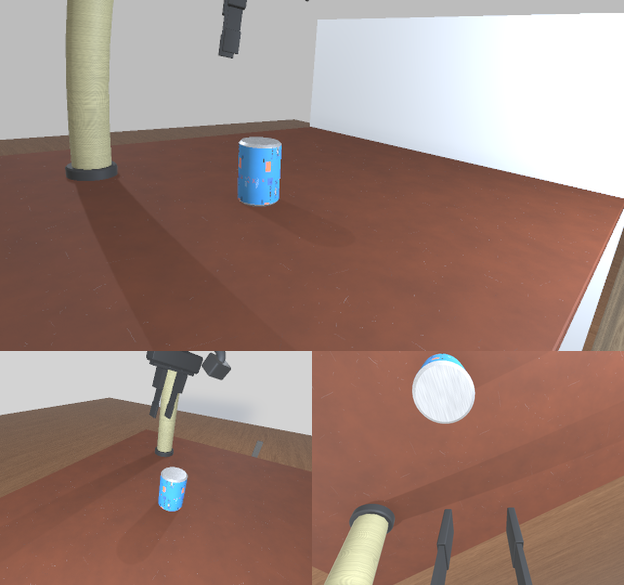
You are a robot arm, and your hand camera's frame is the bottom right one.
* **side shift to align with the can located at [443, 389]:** Left by 4.0 centimetres.
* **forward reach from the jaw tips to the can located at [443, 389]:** 12.4 centimetres.
